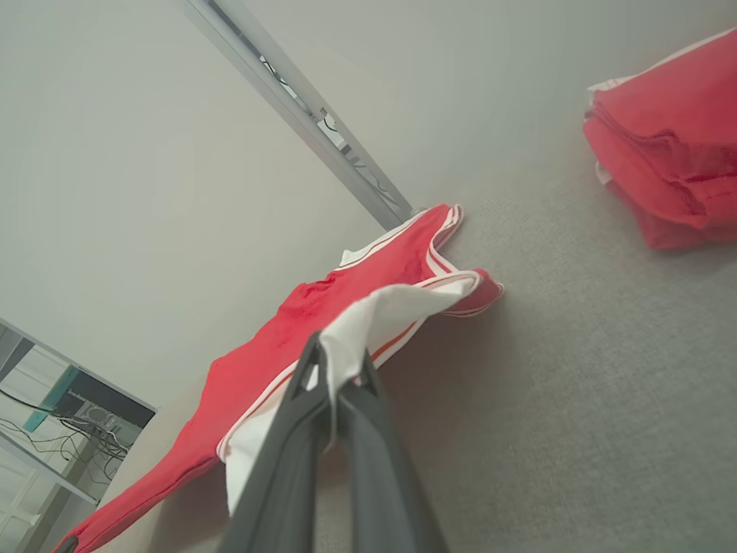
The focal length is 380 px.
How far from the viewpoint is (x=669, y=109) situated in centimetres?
20.8

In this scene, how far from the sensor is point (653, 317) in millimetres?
190

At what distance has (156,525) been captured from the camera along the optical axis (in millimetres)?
364

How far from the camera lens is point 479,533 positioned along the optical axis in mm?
180

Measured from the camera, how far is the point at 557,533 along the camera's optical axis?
0.161 meters

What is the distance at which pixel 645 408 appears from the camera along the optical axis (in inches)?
6.67

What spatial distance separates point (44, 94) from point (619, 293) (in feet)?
3.002

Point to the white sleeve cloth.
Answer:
(378, 314)

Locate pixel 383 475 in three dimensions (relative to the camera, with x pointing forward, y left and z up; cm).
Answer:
(6.1, -0.2, -3.2)

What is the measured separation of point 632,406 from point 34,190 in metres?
1.030

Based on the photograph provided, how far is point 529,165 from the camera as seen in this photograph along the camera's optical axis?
14.30 inches

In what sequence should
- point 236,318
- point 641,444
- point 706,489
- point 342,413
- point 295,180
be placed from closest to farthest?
point 342,413
point 706,489
point 641,444
point 295,180
point 236,318

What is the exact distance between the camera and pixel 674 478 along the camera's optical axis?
0.490ft

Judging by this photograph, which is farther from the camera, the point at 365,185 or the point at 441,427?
the point at 365,185

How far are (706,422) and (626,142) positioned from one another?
0.485 ft

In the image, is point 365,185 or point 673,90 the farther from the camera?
point 365,185

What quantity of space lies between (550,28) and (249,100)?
500 mm

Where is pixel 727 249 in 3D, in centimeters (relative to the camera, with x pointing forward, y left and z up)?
(18.8, -16.7, 1.3)
